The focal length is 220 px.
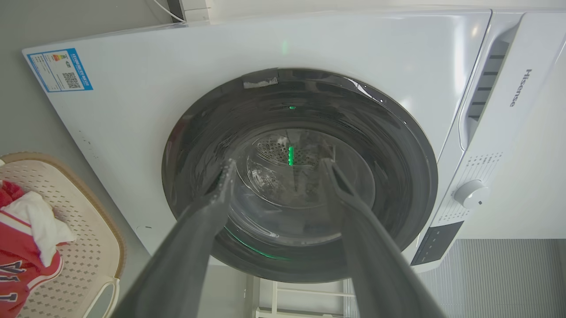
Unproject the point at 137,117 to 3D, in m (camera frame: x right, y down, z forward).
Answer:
(-0.261, -0.062, 0.385)

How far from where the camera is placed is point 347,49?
0.926ft

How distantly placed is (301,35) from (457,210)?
1.567 ft

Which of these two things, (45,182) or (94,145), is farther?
(94,145)

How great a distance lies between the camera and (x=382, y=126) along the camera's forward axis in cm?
30.7

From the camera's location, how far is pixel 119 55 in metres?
0.327

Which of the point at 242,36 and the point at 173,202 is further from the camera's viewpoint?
the point at 173,202

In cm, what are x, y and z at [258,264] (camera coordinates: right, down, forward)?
(-5.7, 26.7, 50.8)

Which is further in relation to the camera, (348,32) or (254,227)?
(254,227)

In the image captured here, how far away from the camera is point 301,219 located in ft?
1.710

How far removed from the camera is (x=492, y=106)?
31.5 cm

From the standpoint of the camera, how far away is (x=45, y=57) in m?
0.346

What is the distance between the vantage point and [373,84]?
301mm

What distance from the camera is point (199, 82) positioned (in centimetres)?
33.1

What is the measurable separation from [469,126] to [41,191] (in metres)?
0.713

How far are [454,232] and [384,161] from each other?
13.26 inches

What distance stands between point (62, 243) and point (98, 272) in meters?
0.093

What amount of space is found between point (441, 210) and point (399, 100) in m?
0.292

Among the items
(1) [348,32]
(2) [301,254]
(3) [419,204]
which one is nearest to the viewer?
(1) [348,32]

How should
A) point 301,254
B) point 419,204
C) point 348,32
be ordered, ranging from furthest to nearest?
1. point 301,254
2. point 419,204
3. point 348,32

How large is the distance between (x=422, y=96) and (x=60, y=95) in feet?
2.035

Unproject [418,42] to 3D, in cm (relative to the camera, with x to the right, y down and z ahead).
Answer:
(17.3, -14.0, 26.9)

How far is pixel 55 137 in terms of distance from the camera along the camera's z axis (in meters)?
0.426
